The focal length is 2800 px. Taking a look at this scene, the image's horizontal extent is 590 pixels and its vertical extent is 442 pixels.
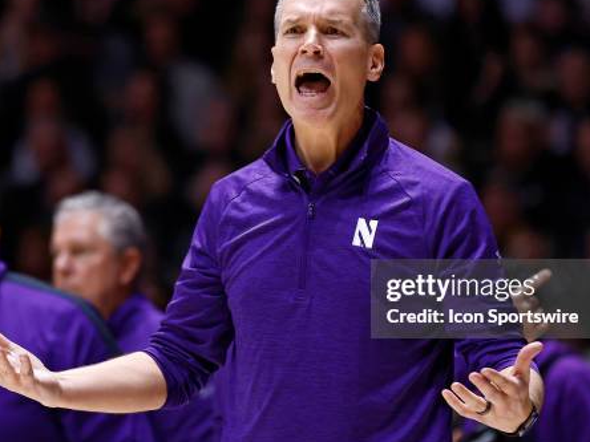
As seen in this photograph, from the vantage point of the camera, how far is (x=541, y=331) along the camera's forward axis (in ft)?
21.4

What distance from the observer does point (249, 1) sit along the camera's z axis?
18400 mm

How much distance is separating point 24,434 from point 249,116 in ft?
29.5

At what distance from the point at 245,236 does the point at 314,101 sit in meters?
0.35

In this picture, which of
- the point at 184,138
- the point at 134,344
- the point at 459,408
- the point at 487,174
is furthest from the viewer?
the point at 184,138

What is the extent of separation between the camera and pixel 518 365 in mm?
5626

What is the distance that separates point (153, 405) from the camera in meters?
6.41

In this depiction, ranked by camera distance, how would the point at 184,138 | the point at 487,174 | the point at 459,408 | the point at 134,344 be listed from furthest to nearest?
the point at 184,138 → the point at 487,174 → the point at 134,344 → the point at 459,408

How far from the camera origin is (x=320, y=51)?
633 centimetres

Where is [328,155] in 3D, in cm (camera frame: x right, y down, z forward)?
(8, -15, 655)

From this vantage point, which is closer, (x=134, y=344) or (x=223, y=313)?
(x=223, y=313)

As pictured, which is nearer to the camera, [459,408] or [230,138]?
[459,408]

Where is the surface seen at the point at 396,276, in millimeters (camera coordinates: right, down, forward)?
(223, 122, 6145)

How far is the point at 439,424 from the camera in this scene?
6096 mm

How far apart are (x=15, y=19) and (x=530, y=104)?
4.89 metres

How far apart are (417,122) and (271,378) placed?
939cm

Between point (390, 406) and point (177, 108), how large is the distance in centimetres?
1214

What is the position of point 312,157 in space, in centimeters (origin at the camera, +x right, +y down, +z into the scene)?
(4, -15, 657)

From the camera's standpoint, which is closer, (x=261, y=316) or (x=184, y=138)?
(x=261, y=316)

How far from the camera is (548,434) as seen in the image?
10.5 m

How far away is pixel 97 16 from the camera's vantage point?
63.2ft

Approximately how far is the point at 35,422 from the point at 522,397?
3065 mm

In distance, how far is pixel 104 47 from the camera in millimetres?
18996
